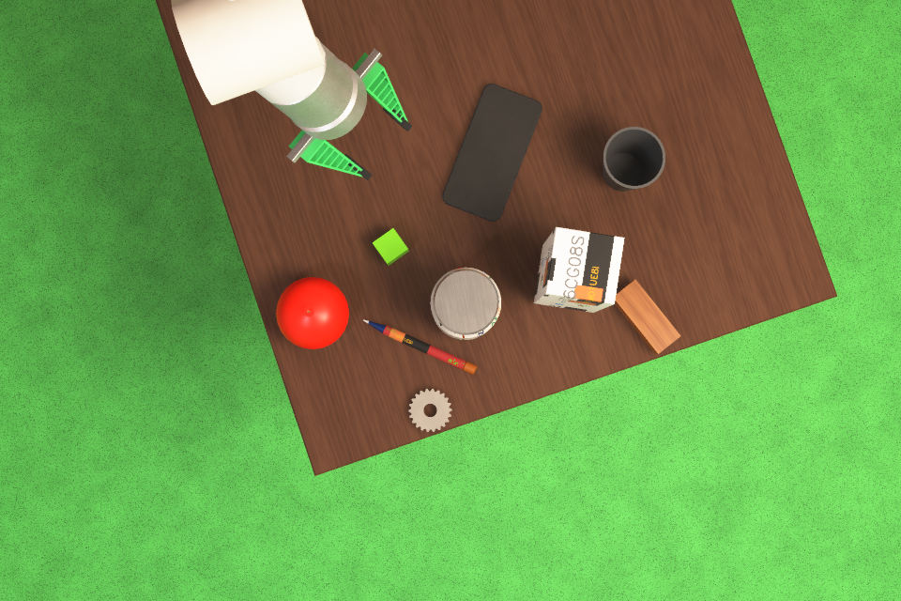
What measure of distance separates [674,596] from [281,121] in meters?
1.081

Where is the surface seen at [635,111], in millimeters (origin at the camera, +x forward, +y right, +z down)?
(1565, 221, -225)

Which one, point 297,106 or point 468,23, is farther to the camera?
point 468,23

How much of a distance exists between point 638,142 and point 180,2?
0.630 metres

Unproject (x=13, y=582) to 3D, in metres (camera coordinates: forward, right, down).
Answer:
(2.162, -0.719, 0.464)

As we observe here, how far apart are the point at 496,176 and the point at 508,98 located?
3.70 inches

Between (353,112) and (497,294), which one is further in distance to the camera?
(497,294)

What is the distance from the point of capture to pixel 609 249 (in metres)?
1.353

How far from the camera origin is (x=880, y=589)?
2.161 m

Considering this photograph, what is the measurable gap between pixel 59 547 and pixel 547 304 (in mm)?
1064

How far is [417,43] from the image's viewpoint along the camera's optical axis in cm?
157.0

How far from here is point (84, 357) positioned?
218.2 cm

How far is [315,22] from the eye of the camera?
5.154 ft

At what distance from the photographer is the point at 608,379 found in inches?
85.80

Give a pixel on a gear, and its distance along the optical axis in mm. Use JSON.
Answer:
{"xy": [420, 414], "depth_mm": 1536}

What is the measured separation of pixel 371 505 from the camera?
2169 mm

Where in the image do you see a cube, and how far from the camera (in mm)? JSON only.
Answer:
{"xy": [390, 246], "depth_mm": 1527}

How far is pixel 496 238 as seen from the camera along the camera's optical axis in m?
1.557

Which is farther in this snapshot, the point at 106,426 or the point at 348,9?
the point at 106,426
